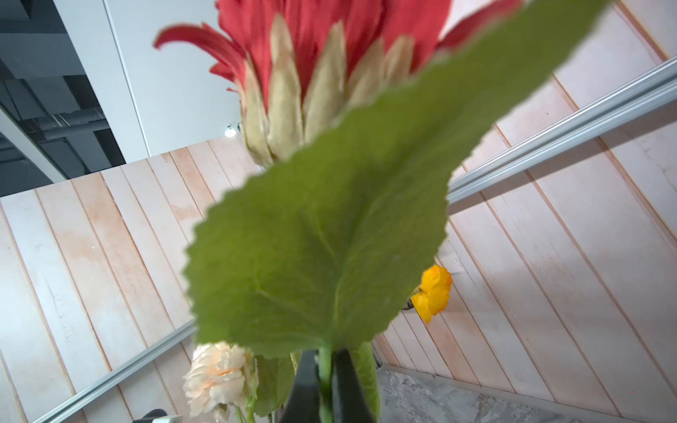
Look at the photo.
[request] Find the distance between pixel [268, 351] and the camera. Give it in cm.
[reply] About 7.5 cm.
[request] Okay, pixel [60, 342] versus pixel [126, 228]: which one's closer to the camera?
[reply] Pixel [60, 342].
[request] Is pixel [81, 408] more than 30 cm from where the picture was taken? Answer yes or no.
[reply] Yes.
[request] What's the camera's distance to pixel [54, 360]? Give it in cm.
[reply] About 52.8 cm.
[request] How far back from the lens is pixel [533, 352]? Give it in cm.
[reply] About 41.6 cm.
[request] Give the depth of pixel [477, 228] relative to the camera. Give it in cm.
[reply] About 42.2 cm.
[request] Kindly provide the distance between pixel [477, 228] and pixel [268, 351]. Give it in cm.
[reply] About 45.6 cm.
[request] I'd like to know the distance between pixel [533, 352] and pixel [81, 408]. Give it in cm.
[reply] About 92.3 cm.
